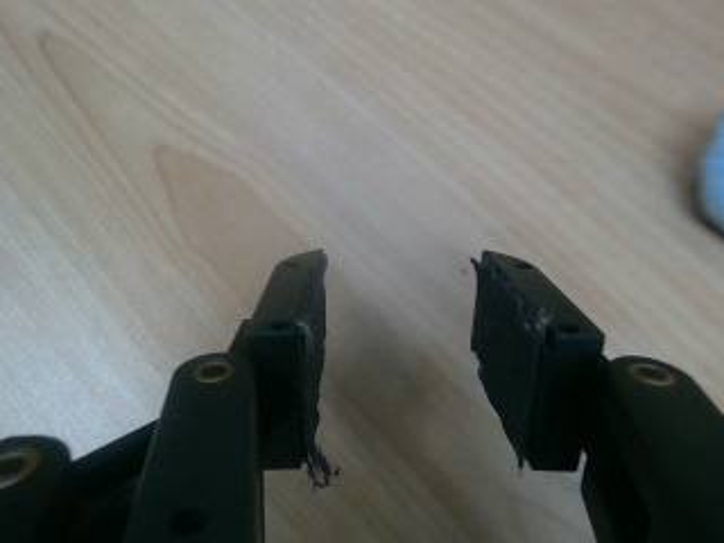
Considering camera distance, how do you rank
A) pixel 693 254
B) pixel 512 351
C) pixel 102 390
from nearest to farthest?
pixel 512 351 → pixel 102 390 → pixel 693 254

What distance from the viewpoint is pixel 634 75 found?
6.47 inches

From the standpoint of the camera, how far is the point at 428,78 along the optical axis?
0.158m

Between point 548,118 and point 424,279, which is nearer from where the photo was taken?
point 424,279

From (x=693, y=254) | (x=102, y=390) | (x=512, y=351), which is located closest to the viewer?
(x=512, y=351)

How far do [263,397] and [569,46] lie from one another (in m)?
0.158

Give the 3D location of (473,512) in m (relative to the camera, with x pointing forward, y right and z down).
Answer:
(0.112, 0.025, 0.055)

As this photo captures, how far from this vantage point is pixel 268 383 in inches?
2.87

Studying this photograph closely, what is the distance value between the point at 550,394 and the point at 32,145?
14.9 cm

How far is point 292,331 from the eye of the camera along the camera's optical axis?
2.82 inches

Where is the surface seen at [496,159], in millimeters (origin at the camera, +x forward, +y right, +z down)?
(148, 40, -34)

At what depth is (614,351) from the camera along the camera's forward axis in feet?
0.422

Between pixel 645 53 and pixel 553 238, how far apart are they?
0.083 metres

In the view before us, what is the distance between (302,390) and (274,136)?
0.093 metres

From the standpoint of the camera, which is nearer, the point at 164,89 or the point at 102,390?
the point at 102,390

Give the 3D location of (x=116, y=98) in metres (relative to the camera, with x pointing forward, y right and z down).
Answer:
(0.146, -0.074, -0.052)

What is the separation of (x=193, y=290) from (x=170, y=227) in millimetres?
20

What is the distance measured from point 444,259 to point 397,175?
0.029 metres

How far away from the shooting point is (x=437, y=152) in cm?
14.7

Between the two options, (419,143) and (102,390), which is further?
(419,143)

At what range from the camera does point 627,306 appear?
0.439 feet

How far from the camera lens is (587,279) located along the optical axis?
0.445ft

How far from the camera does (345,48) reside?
0.160 meters
